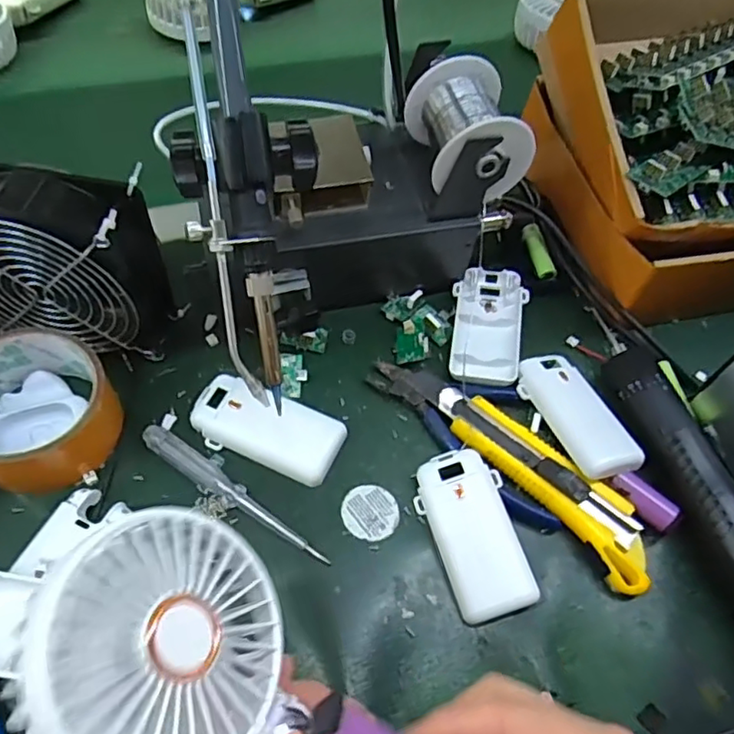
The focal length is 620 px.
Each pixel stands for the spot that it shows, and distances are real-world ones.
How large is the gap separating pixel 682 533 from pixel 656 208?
20.9 centimetres

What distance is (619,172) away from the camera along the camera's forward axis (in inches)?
15.74

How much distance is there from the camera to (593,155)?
42.5cm

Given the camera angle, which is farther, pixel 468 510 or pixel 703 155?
pixel 703 155

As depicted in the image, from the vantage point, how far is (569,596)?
349mm

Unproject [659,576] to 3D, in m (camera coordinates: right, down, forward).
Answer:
(0.170, 0.121, 0.358)

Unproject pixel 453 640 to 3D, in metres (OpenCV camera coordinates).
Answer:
(0.047, 0.149, 0.335)

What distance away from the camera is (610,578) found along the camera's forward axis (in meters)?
0.348

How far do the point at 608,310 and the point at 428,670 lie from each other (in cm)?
26.8

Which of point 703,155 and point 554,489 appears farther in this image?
point 703,155

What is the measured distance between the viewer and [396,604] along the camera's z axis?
340 millimetres

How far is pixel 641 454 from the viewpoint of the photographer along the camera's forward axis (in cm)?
37.2

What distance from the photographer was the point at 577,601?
34.8 centimetres

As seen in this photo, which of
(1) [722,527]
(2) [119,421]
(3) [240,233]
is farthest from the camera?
(2) [119,421]

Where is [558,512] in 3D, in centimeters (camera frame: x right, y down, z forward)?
(11.4, 8.6, 36.6)

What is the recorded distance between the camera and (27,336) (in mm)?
370

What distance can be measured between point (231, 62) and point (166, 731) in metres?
0.252

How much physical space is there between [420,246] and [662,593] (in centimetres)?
27.2

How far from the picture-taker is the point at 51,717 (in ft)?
0.561

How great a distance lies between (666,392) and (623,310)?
7.1cm

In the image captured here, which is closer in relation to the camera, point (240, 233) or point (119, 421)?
point (240, 233)

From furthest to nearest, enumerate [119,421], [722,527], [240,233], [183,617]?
[119,421] > [722,527] > [240,233] > [183,617]

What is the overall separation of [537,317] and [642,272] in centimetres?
7.7
